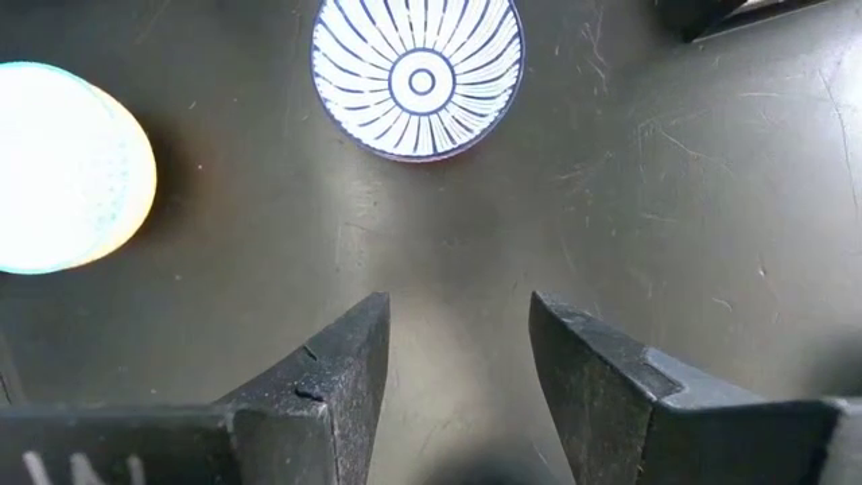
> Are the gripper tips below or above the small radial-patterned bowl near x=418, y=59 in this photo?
below
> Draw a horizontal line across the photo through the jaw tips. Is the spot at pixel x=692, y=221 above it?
yes
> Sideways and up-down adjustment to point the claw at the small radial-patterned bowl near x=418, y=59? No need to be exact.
left: 2 cm; up: 7 cm
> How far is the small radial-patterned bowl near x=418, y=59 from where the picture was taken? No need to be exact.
29 cm
